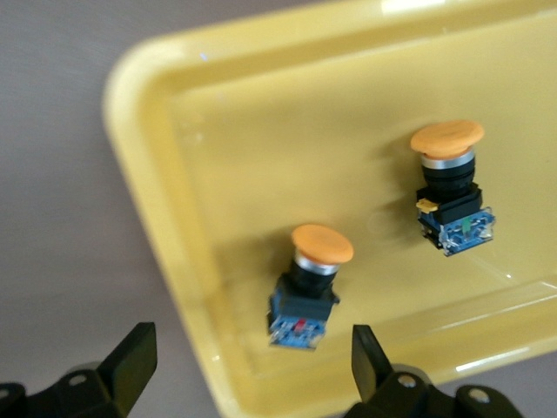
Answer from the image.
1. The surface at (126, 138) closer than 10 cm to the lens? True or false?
false
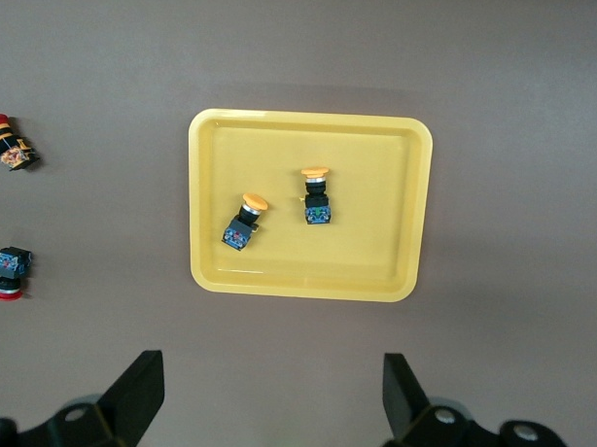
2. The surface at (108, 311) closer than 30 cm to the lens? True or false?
false
